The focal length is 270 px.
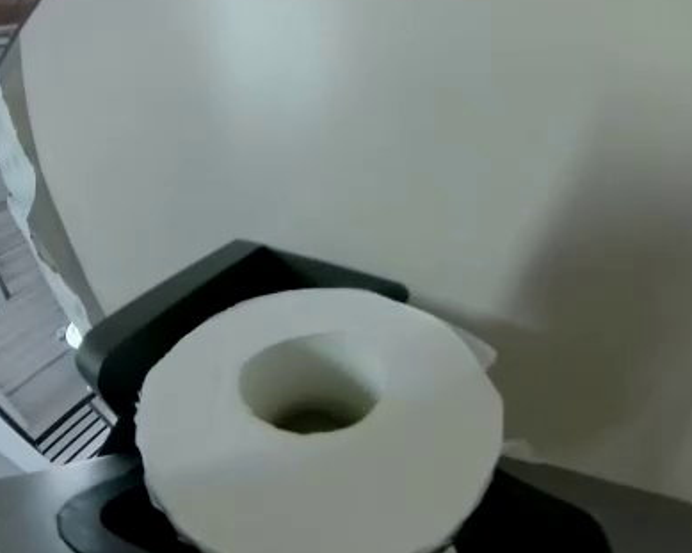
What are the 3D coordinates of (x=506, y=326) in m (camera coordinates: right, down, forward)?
(0.078, 0.022, 0.119)

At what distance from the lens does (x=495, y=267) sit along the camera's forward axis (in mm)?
109

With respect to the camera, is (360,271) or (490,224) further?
(360,271)

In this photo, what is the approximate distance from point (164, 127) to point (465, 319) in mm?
190

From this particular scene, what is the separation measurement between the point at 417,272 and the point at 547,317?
0.210ft

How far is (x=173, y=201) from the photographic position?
0.148m

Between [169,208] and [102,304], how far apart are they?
0.320 meters

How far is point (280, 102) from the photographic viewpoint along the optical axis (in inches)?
4.00

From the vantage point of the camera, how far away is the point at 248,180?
125mm

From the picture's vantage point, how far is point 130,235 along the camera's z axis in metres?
0.186

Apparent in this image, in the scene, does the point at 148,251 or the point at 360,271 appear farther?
the point at 148,251

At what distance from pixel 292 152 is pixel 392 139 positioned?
43 mm

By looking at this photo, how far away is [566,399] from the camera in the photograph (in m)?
0.121

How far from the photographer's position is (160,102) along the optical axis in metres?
0.115

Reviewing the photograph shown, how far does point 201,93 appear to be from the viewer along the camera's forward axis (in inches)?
4.21

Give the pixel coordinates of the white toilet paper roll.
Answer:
(315,436)

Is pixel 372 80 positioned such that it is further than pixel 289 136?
No

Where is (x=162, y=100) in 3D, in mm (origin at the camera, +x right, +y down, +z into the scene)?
(-95, -98, 115)
